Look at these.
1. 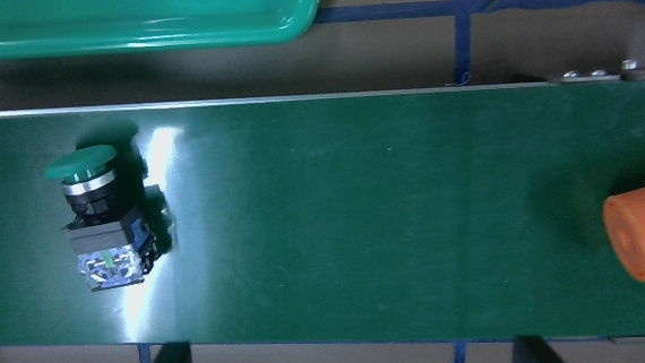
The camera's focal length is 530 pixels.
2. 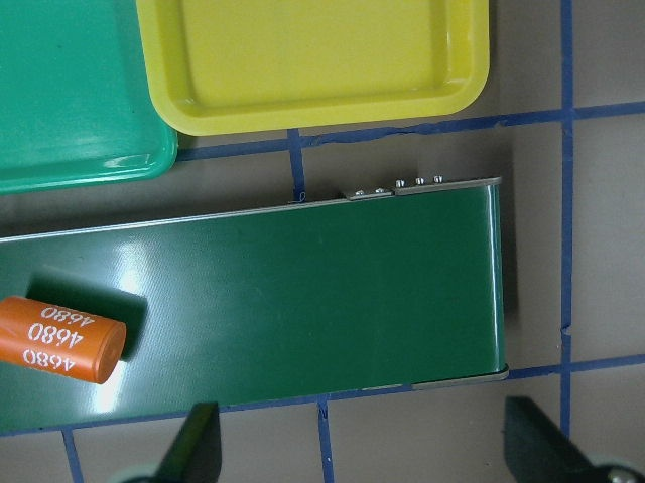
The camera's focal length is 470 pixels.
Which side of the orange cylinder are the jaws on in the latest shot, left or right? right
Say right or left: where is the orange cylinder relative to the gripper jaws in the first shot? right
